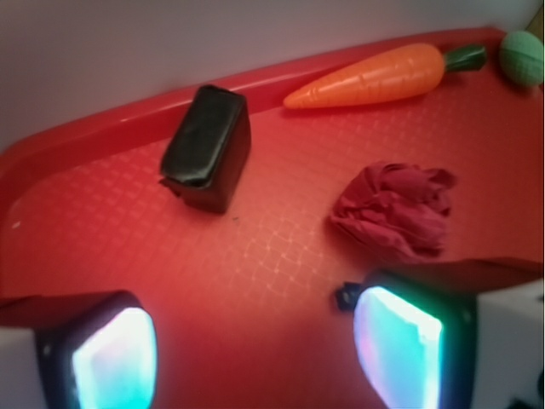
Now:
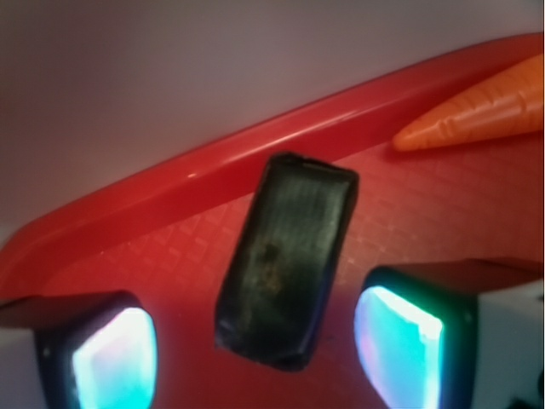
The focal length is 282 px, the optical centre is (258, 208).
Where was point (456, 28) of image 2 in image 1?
[326, 33]
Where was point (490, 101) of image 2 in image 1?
[341, 80]
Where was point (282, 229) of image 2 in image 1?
[197, 125]
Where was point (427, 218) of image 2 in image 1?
[303, 155]
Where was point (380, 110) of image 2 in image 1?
[273, 82]
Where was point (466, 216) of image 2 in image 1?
[328, 155]
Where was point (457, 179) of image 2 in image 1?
[324, 132]
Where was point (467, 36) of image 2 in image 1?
[335, 39]
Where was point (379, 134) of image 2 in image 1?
[274, 100]
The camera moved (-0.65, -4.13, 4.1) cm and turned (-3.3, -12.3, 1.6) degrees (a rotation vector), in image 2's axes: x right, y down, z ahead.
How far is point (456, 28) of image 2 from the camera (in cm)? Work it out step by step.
Match in image 1: (326, 33)
Lens distortion: too large to triangulate
Estimated depth ≈ 9.1 cm
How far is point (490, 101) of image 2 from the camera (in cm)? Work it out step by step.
Match in image 1: (341, 80)
Lens distortion: too large to triangulate
Estimated depth ≈ 8.7 cm
